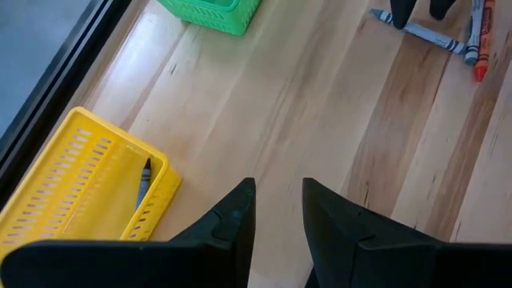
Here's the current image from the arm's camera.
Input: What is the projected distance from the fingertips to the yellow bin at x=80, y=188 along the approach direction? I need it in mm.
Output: approx. 131 millimeters
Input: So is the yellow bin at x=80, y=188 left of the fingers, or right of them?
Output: left
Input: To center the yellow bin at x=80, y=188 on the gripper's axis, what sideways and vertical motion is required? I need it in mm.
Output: 189 millimeters left, then 72 millimeters down
